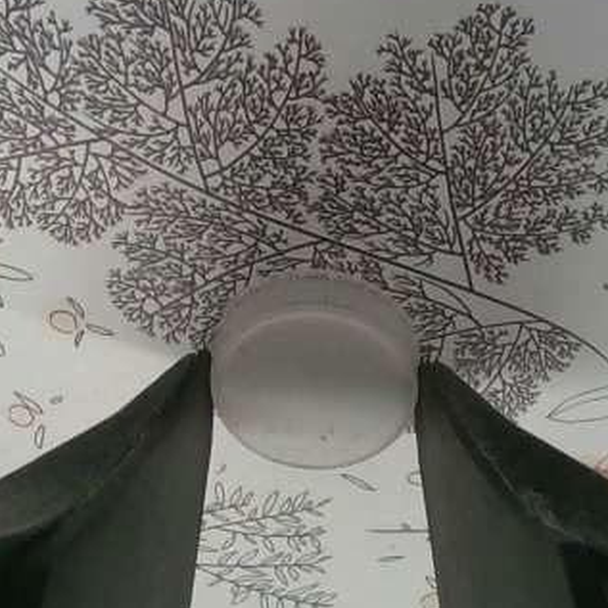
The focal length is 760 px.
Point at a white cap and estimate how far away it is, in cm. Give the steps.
Pixel: (315, 367)
Opposite edges: (211, 370), (417, 370)
Span in pixels = 417 - 211 = 206 px
Actual span ~ 3.7 cm
Distance from the camera = focal length * actual span / span in pixels = 760 * 3.7 / 206 = 13.7 cm
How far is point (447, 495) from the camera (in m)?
0.109
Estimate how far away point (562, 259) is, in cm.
13.8
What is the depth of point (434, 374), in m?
0.132
